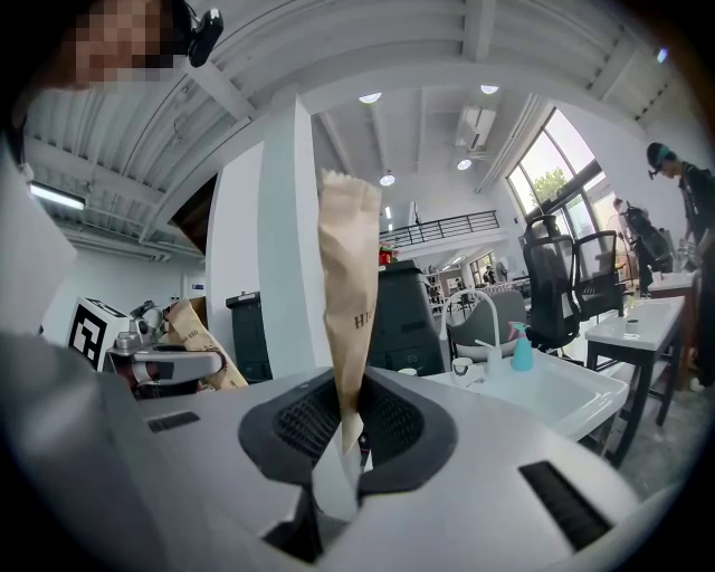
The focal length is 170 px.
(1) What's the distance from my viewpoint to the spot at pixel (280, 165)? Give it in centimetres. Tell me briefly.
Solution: From the lens, the spot at pixel (280, 165) is about 67.4 centimetres away.
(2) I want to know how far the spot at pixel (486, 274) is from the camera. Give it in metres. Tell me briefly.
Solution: In this image, the depth of the spot at pixel (486, 274) is roughly 5.263 metres.
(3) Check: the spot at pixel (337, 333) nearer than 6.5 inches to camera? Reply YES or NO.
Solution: YES
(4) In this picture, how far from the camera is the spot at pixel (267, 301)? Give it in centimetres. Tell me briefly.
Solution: The distance from the camera to the spot at pixel (267, 301) is 61.1 centimetres.
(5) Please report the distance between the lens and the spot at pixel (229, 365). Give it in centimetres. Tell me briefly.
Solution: Relative to the camera, the spot at pixel (229, 365) sits at a depth of 17.1 centimetres.
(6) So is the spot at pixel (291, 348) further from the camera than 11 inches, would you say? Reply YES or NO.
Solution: YES
